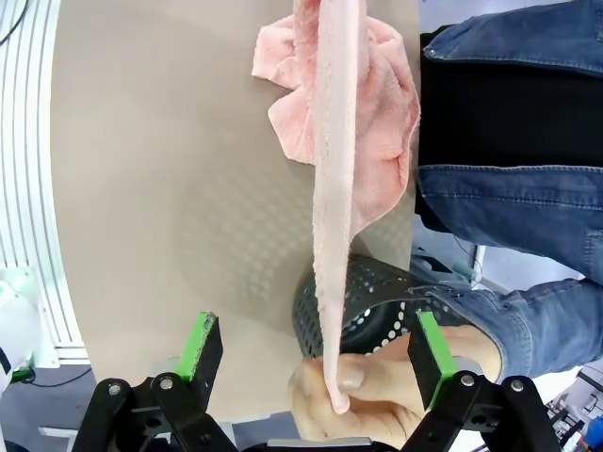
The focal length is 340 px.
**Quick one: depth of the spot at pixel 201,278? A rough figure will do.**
Approximately 0.51 meters

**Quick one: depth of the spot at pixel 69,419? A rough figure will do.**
Approximately 1.49 meters

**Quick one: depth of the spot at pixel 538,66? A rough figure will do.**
Approximately 0.30 meters

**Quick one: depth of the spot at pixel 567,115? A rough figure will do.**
Approximately 0.29 meters

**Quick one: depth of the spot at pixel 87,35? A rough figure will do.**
Approximately 0.36 meters

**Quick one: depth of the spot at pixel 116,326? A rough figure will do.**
Approximately 0.48 meters

